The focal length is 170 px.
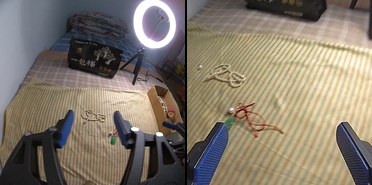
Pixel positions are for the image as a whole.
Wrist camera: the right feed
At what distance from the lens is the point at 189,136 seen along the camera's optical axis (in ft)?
0.792

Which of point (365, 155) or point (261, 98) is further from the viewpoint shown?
point (261, 98)

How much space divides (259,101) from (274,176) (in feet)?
0.375

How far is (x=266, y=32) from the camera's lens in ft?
1.172

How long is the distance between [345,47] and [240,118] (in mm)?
216

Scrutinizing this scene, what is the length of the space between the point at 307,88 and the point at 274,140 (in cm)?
9.3

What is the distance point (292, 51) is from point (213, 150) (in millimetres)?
253

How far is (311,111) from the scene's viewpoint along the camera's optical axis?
0.235 metres

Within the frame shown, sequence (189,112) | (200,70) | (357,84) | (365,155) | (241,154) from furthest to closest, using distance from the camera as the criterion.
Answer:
(200,70), (189,112), (357,84), (241,154), (365,155)

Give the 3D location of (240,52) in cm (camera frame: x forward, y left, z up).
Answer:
(33.1, 7.8, 7.9)

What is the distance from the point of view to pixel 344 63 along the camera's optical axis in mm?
272

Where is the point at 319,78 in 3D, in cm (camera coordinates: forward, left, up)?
(26.5, -6.3, 2.1)

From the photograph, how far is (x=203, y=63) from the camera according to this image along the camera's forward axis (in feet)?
1.083

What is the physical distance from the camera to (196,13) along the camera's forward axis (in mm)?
488

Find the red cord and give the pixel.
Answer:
[255, 118]

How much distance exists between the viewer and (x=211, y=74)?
30.9 cm

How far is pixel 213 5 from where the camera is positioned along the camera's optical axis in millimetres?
502

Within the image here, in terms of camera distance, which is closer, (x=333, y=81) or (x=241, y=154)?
(x=241, y=154)
